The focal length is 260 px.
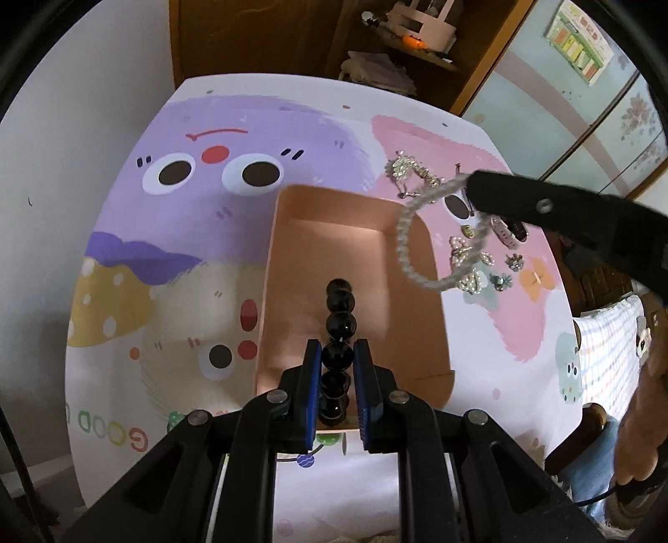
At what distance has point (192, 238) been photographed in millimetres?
206

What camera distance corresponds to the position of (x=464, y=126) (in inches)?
17.28

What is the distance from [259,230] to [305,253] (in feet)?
0.16

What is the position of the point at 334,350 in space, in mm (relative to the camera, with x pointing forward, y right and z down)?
(123, 1, 33)

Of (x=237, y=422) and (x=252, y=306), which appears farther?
(x=252, y=306)

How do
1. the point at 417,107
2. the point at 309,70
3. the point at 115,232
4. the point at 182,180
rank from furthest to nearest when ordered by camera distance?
the point at 309,70 → the point at 417,107 → the point at 182,180 → the point at 115,232

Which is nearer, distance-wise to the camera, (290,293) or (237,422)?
(237,422)

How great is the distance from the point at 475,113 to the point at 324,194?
3.165 feet

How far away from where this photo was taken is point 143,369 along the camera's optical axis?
155mm

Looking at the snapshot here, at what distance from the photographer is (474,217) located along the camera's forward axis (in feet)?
1.00

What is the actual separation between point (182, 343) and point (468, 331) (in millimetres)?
262

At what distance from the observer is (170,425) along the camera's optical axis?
5.68 inches

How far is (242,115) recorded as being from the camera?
0.29 metres

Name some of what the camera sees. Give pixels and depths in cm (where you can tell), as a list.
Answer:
- desk (125, 208): 19.9 cm
- black bead bracelet (340, 309)
- clear bead bracelet (403, 233)

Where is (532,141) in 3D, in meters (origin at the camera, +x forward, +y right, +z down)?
(0.799, 0.945, -0.671)

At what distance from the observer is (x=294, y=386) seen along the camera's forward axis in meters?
0.09

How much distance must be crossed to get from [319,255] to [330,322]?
0.10 m

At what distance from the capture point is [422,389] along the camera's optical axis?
0.18 meters
